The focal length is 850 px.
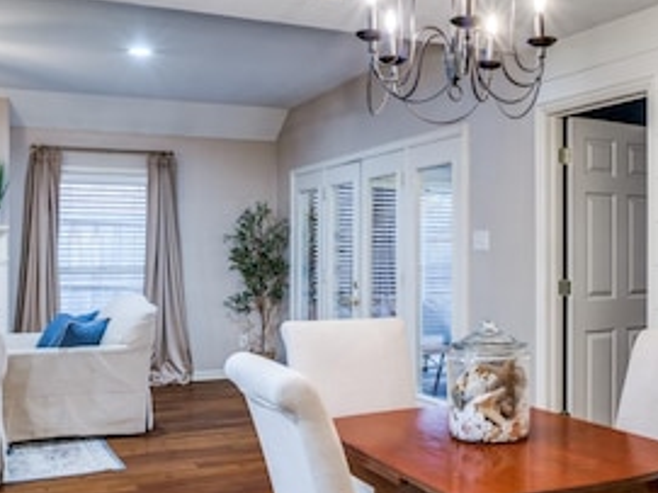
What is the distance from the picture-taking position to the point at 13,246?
7.79 metres

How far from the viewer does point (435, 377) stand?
18.6ft

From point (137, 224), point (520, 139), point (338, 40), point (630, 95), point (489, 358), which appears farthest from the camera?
point (137, 224)

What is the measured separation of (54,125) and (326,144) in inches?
95.7

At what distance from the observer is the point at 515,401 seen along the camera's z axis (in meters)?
2.21

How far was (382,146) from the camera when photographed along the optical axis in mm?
6148

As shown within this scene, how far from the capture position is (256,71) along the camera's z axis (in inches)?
254

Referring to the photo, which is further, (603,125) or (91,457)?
(91,457)

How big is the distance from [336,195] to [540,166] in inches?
116

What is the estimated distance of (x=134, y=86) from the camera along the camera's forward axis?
7156 mm

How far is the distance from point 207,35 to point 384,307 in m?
2.28

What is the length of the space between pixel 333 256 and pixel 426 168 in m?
1.78

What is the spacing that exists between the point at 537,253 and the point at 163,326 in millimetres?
4577

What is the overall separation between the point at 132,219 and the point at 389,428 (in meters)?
6.04

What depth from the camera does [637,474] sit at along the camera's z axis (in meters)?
1.85

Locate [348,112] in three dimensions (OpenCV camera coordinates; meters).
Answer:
(0.18, -1.06, 6.76)

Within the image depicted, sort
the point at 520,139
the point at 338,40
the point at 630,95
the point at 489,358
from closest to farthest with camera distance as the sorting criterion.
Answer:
the point at 489,358 < the point at 630,95 < the point at 520,139 < the point at 338,40

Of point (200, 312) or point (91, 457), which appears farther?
point (200, 312)

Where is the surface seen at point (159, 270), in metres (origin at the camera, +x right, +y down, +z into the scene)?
(-1.50, 0.22, 8.02)

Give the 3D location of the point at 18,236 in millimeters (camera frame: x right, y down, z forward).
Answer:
(-2626, -79, 7785)

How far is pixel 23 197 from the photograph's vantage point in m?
7.80

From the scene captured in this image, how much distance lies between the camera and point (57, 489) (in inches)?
182

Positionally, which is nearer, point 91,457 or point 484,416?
point 484,416
